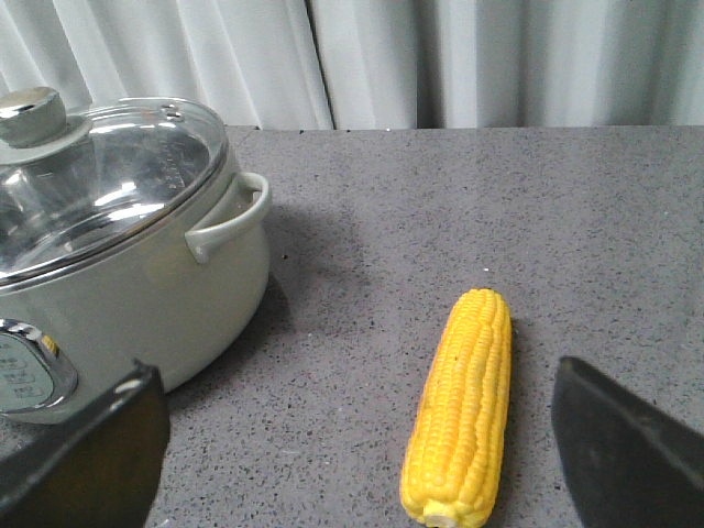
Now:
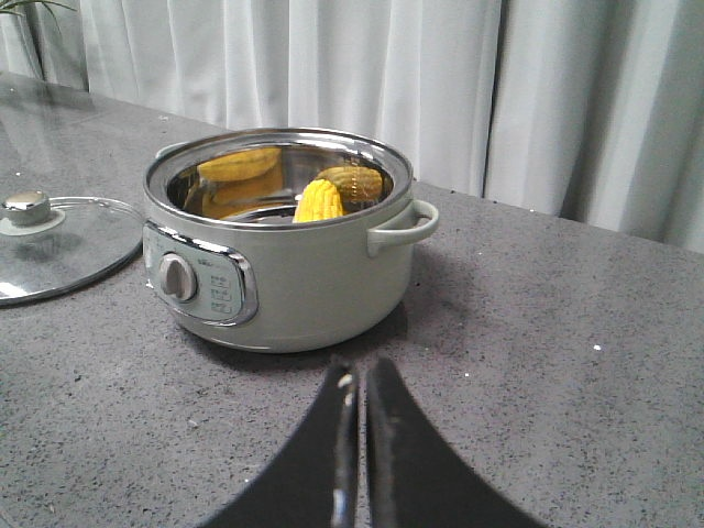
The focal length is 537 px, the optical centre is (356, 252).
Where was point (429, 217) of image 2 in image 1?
[260, 190]
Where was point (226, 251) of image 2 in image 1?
[3, 325]
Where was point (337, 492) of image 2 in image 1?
on the gripper
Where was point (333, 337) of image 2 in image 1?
[194, 365]
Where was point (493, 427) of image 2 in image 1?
[400, 406]
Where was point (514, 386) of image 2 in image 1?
[411, 347]
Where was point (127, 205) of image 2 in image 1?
out of view
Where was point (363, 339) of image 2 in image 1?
[235, 348]
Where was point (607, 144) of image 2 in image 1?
[443, 35]
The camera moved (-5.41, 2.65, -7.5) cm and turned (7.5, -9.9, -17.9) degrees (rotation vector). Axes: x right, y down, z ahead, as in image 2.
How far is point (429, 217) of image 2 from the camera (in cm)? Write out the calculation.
In image 1: (260, 190)
Lens distortion: small
Without the rotation = (260, 190) rotated by (-7.5, 9.9, 17.9) degrees = (365, 248)
Shift in x = 365 − 429 = -64 px
Pixels from centre = 365 − 356 = 9 px
Depth = (focal length × move right − pixels from centre × move ahead) / shift = (537 × (-5.41) − 9 × (-7.5)) / (-64) = (-2905.17 − (-67.5)) / (-64) = -2837.67 / (-64) = 44.3 cm
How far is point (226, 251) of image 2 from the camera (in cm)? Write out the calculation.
In image 1: (3, 325)
Lens distortion: small
Without the rotation = (3, 325) rotated by (-7.5, 9.9, 17.9) degrees = (104, 296)
Shift in x = 104 − 226 = -122 px
Pixels from centre = 104 − 356 = -252 px
Depth = (focal length × move right − pixels from centre × move ahead) / shift = (537 × (-5.41) − (-252) × (-7.5)) / (-122) = (-2905.17 − 1890) / (-122) = -4795.17 / (-122) = 39.3 cm
